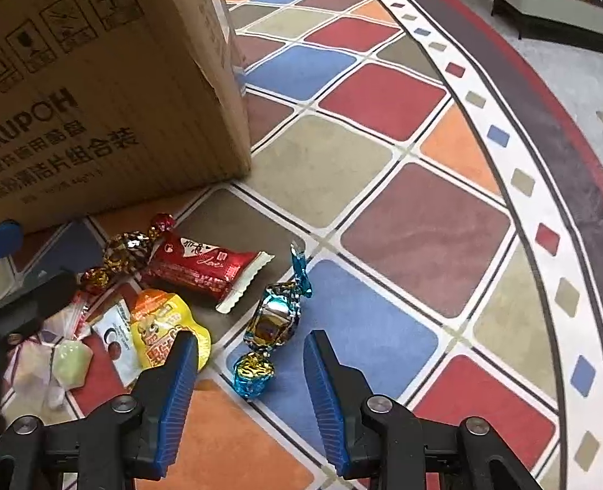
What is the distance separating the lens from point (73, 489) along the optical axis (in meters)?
0.111

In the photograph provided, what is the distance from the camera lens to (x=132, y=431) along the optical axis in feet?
0.218

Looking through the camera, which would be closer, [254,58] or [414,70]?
[414,70]

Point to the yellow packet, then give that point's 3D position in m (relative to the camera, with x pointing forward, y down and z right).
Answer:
(163, 319), at (0.137, 0.033, -0.059)

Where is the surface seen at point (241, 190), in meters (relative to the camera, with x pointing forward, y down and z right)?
(0.187, -0.030, -0.033)

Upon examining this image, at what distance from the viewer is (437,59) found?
0.227 meters

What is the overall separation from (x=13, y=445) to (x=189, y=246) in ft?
0.378

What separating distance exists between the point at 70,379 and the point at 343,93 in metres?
0.241

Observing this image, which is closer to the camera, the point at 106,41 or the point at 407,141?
the point at 106,41

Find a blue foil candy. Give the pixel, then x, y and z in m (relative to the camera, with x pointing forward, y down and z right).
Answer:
[274,319], at (0.128, 0.028, -0.010)

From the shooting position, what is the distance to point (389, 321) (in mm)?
141

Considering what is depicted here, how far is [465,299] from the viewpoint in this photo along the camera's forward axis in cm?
13.9

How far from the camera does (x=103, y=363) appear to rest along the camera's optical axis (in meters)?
0.145

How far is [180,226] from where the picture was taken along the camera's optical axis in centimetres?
18.2

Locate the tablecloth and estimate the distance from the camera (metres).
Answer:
[412, 226], 0.161 metres

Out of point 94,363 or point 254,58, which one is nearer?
point 94,363

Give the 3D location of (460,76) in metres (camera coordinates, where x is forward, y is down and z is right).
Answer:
(0.214, -0.124, 0.123)

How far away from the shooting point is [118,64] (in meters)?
0.110

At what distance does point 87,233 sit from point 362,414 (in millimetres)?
198

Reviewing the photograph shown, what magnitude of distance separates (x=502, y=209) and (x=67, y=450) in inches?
7.95

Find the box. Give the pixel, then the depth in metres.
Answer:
[91, 98], 0.120 metres
